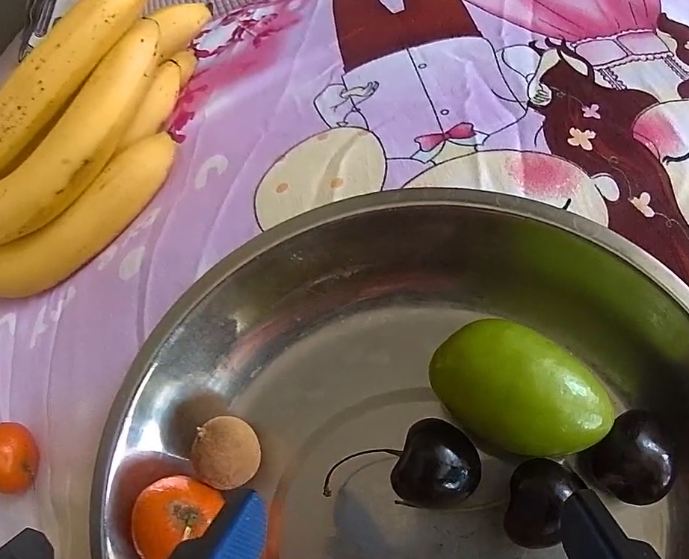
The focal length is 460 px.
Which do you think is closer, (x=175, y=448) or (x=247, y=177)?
(x=175, y=448)

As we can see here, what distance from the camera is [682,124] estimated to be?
163mm

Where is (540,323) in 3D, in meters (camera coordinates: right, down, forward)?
(0.066, 0.014, 0.145)

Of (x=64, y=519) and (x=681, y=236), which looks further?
(x=64, y=519)

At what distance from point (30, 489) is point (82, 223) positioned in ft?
0.462

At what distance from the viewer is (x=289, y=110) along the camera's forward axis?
232mm

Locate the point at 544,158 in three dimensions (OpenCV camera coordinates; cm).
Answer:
(7.9, -5.2, 17.1)

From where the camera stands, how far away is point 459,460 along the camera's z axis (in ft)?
0.397

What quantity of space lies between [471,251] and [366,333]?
47mm

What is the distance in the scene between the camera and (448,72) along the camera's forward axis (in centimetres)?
21.5

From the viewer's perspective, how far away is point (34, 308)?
0.756 feet

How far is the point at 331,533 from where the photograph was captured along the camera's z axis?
0.138 m

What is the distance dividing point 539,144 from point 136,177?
197mm

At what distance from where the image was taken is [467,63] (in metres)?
0.215

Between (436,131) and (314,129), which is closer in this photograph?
(436,131)

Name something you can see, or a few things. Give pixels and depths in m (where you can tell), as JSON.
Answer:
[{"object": "loose mandarin", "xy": [9, 457]}, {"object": "cherry", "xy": [536, 507], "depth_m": 0.109}, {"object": "smooth green fruit", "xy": [521, 387], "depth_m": 0.113}]

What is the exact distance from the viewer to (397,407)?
15.1cm

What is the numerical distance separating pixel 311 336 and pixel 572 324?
9.3 cm
